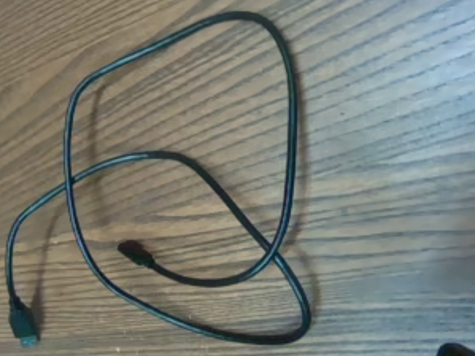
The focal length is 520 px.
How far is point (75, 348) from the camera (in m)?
0.37
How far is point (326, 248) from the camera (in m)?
0.28
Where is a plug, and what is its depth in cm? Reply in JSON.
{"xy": [21, 317], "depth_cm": 37.5}
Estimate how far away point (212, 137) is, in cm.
30.7
